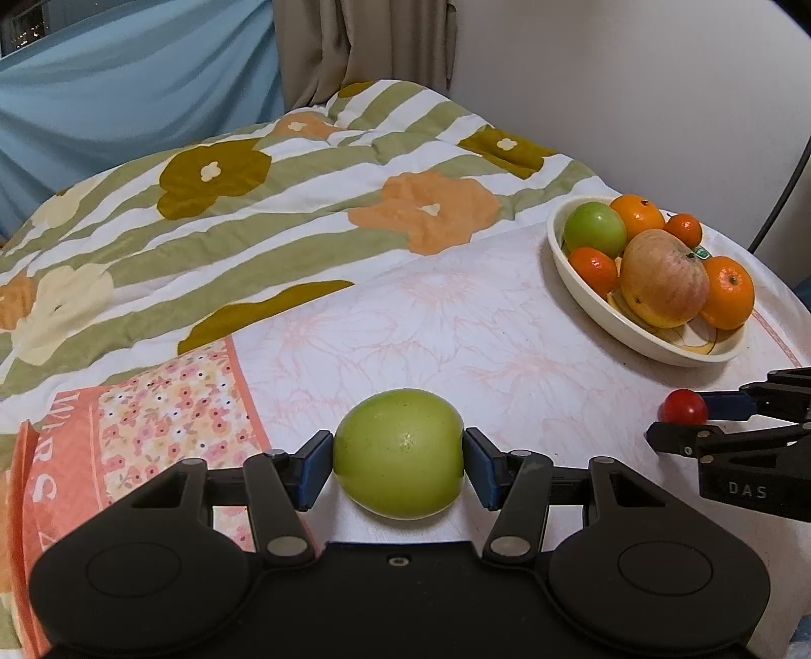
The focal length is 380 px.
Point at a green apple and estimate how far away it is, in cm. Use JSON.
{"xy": [398, 444], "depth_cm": 13.0}
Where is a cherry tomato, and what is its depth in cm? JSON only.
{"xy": [683, 406], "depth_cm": 18.5}
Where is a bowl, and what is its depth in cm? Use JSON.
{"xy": [719, 344], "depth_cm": 23.0}
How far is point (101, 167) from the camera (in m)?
0.862
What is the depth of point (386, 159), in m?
0.724
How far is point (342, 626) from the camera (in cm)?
4.4
